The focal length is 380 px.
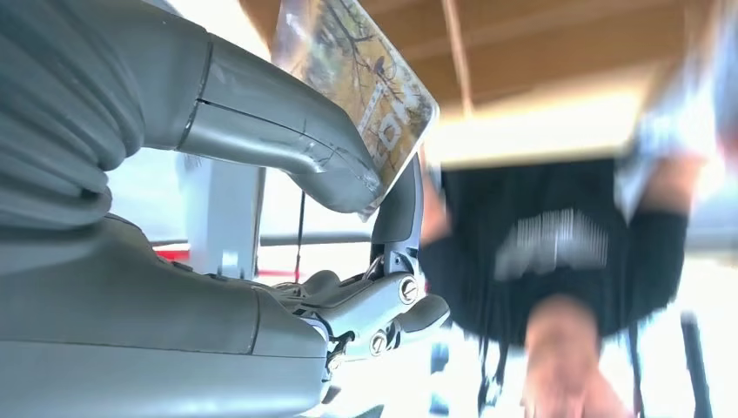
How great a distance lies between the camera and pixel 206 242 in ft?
4.09
